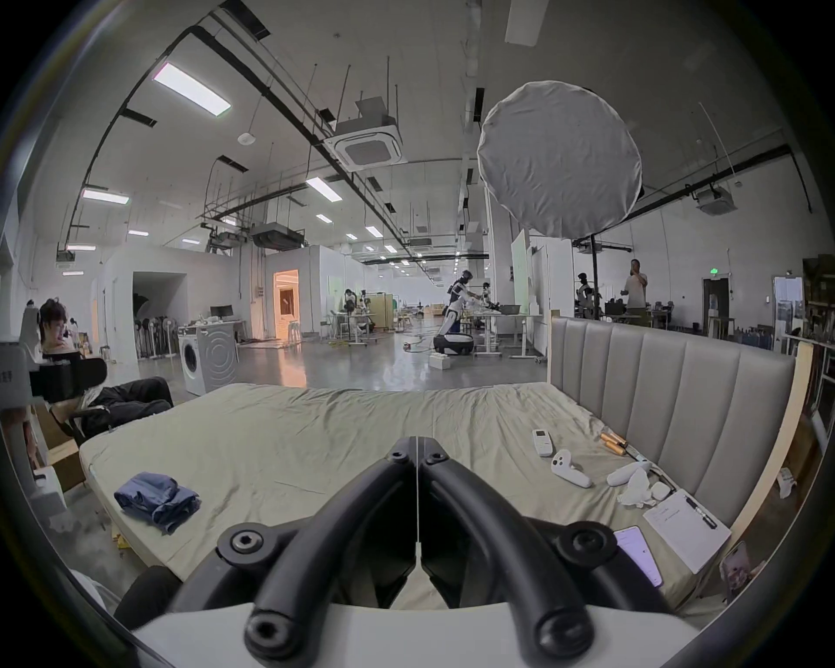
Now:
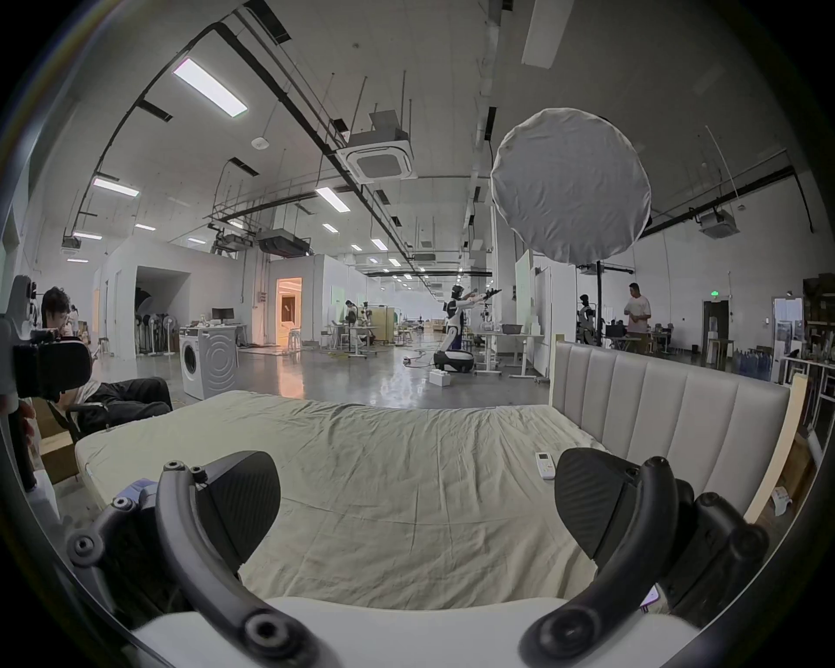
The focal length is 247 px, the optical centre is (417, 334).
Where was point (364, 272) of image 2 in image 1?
[360, 260]
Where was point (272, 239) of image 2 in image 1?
[266, 233]
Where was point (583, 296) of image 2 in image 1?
[581, 275]
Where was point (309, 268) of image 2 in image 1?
[305, 259]
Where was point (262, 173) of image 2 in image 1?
[251, 169]
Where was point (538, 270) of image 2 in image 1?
[534, 250]
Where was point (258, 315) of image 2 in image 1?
[257, 310]
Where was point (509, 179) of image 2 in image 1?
[495, 155]
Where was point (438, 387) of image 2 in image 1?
[438, 370]
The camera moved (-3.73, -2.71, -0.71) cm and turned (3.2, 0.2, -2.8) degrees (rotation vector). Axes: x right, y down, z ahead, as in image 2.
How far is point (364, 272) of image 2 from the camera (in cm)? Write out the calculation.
Same point in image 1: (360, 260)
Lens distortion: small
With the camera's turn undone = (360, 260) rotated by (-3.2, -0.2, 2.8) degrees = (363, 272)
Shift in x = 363 − 364 = -1 px, too small to triangulate
Depth ≈ 810.4 cm
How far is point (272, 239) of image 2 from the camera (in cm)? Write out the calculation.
Same point in image 1: (266, 233)
Lens distortion: too large to triangulate
Depth ≈ 603.4 cm
